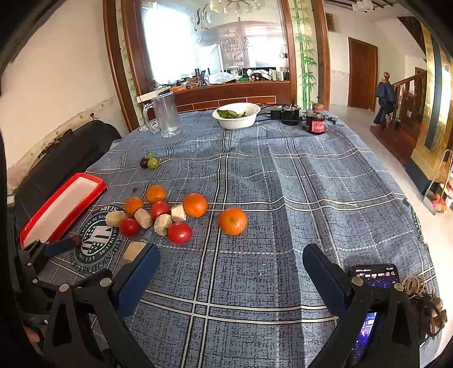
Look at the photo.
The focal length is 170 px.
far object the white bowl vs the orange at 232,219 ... The white bowl
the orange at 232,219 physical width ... 1.4 inches
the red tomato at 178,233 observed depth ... 8.3 inches
